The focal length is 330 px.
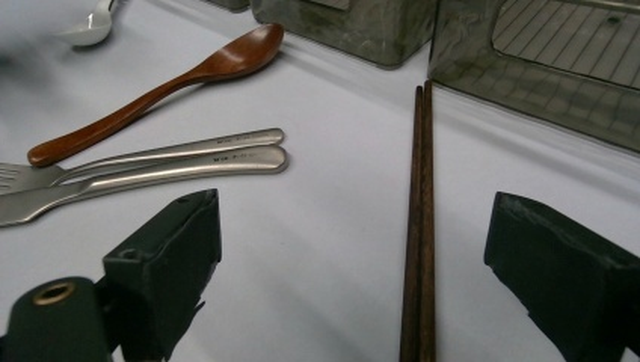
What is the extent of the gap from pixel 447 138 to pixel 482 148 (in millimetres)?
18

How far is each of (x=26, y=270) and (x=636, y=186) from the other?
11.13 inches

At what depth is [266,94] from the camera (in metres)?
0.22

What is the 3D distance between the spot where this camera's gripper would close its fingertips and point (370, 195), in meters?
0.05

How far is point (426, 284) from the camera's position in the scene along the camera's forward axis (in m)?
0.13

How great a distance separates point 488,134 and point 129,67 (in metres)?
0.27

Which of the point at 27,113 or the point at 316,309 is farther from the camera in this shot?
the point at 27,113

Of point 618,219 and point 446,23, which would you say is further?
point 446,23

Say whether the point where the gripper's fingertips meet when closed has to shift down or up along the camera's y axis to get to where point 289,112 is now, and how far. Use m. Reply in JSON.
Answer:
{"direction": "up", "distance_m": 0.049}

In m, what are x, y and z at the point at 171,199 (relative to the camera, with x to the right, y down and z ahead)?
(-0.078, 0.010, 0.172)

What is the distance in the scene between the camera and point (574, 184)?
14.9cm

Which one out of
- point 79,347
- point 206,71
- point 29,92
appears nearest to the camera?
point 79,347

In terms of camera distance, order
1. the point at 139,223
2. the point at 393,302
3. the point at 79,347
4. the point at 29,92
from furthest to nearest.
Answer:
1. the point at 29,92
2. the point at 139,223
3. the point at 393,302
4. the point at 79,347

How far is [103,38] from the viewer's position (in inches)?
11.95

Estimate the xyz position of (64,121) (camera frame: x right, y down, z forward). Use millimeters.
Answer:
(-180, -42, 229)

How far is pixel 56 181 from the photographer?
18.7 centimetres

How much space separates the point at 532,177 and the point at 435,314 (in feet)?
0.27

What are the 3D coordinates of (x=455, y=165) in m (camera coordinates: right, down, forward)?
(0.068, -0.008, 0.164)

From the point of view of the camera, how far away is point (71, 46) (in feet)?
0.99

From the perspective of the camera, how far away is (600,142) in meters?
0.16

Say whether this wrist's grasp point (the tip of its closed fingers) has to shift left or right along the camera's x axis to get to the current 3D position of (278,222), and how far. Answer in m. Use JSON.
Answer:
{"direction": "left", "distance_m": 0.028}

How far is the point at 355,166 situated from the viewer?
0.17 metres

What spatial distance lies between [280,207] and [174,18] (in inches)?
10.10

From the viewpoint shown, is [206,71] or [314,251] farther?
[206,71]

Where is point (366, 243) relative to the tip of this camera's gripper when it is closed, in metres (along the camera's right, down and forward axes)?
(0.011, 0.021, 0.031)

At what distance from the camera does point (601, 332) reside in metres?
0.06

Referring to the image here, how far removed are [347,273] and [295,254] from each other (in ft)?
0.08
